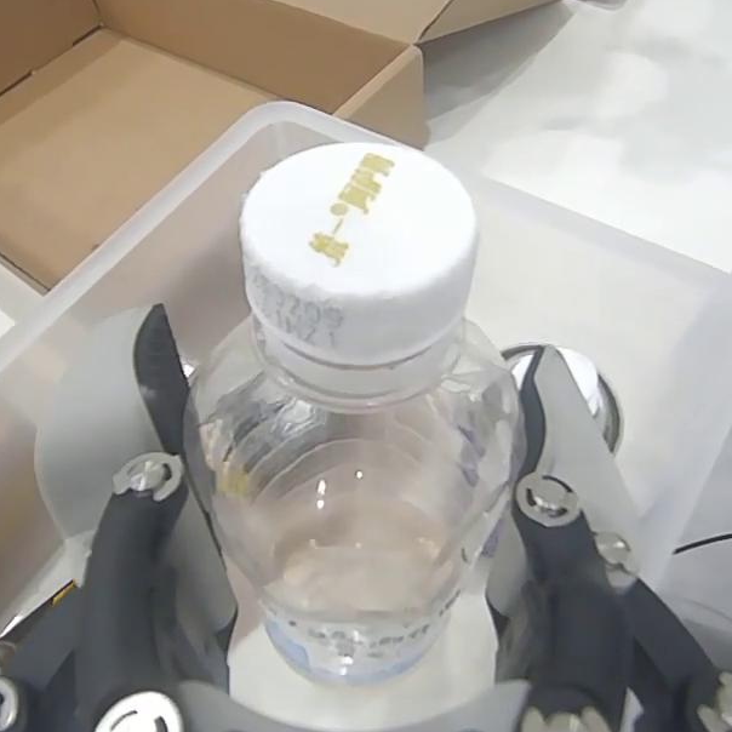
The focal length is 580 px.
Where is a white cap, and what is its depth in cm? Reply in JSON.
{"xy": [360, 258], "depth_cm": 7.6}
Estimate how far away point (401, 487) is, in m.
0.097
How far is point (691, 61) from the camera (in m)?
0.375
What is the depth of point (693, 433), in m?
0.155
